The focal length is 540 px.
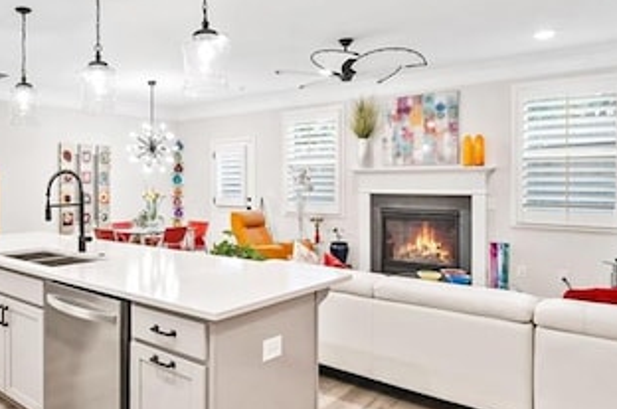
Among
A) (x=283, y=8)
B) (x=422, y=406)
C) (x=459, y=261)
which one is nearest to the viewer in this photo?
(x=422, y=406)

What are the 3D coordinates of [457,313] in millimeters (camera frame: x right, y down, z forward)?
(767, 591, 3143)

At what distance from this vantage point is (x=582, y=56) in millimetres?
5886

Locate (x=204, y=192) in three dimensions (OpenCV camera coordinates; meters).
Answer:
(-1.75, -0.20, 8.64)

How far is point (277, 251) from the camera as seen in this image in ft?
18.4

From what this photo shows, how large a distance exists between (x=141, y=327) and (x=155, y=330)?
92mm

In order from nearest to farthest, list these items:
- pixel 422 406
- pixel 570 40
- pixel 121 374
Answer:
pixel 121 374
pixel 422 406
pixel 570 40

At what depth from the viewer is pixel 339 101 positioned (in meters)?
7.33

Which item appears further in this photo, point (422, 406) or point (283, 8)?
point (283, 8)

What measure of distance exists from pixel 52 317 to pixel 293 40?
3.53 meters

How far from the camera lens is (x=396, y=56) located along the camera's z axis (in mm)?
5950

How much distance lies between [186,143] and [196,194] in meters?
0.92

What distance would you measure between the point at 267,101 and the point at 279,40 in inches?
113

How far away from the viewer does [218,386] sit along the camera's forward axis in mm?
1904

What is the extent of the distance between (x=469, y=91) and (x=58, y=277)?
527 cm

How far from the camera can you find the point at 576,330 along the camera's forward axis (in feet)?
9.51

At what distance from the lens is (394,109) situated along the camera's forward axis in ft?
22.6

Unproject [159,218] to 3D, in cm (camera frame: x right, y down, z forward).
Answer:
(-217, 20, 739)

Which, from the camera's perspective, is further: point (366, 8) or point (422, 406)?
point (366, 8)

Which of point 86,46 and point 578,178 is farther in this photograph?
point 578,178

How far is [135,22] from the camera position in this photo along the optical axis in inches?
166

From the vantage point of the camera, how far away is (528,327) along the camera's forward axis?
9.88 feet

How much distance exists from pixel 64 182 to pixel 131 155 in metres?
1.07
